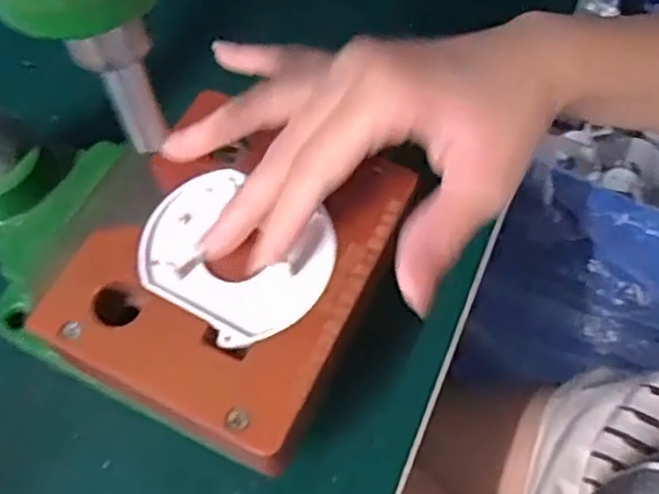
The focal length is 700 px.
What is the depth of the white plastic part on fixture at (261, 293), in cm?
26.0
